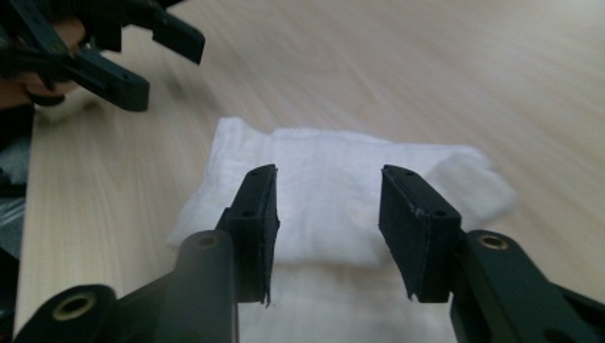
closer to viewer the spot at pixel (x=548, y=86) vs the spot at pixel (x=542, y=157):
the spot at pixel (x=542, y=157)
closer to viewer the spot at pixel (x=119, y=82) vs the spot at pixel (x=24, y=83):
the spot at pixel (x=119, y=82)
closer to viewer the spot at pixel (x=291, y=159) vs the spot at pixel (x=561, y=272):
the spot at pixel (x=561, y=272)
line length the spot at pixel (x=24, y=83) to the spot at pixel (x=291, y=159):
202 mm
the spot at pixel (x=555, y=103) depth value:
192 mm
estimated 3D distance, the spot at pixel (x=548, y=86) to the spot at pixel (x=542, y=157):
61 mm
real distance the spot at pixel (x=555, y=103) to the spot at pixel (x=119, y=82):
264 mm
